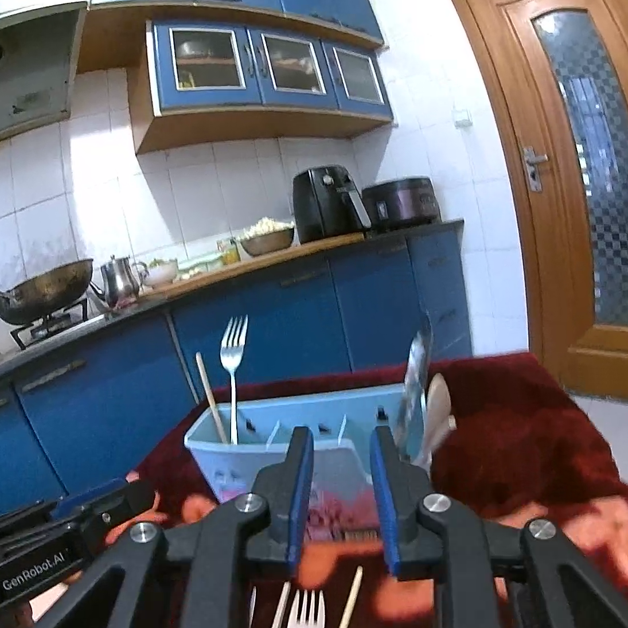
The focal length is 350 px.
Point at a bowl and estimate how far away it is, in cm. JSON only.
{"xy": [279, 240], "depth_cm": 106.6}
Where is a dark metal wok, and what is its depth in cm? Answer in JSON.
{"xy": [49, 292], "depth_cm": 59.9}
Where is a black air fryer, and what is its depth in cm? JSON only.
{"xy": [326, 197], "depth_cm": 116.3}
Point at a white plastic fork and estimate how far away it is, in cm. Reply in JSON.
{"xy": [307, 616], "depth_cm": 18.8}
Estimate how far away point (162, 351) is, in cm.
68.1
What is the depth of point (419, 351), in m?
0.251
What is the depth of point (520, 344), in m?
1.420
